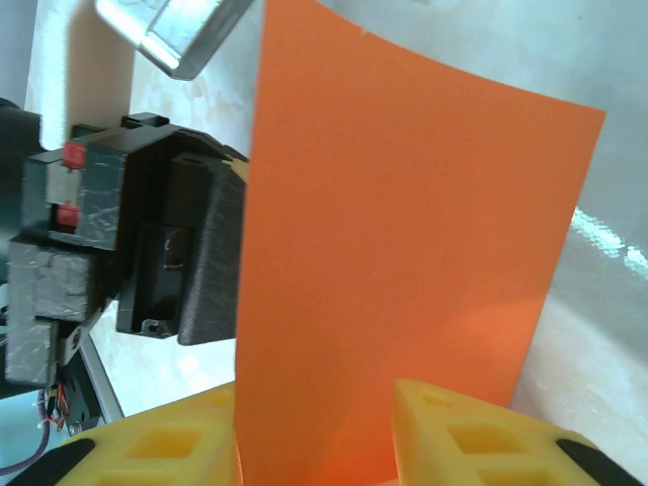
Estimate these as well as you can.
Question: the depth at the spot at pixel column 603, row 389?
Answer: 10.8 centimeters.

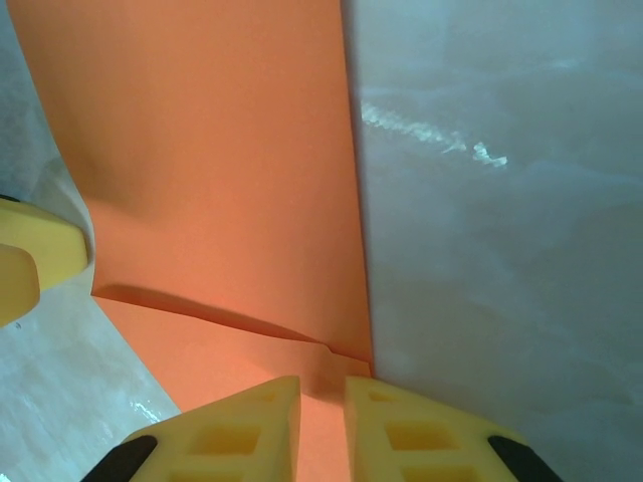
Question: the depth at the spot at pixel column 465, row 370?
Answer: 7.9 centimeters.

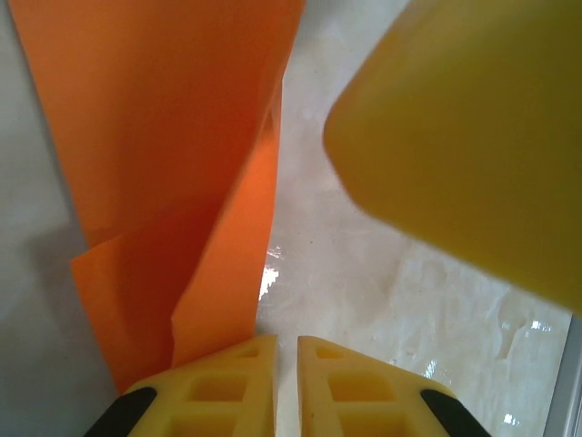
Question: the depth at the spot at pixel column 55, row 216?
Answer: 6.9 centimeters.

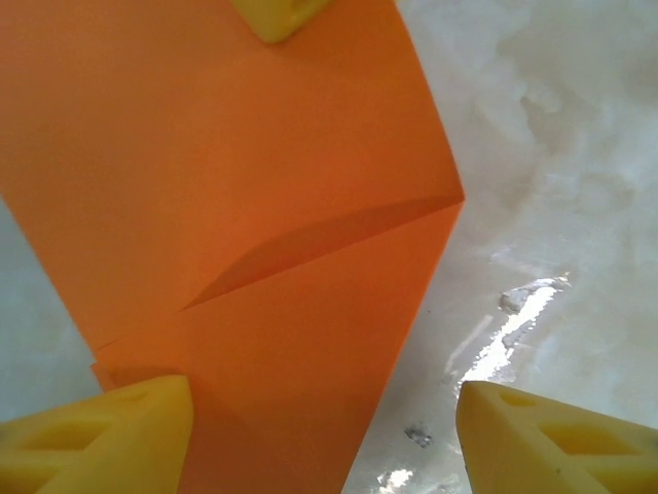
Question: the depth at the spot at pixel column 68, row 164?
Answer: 10.5 centimeters.

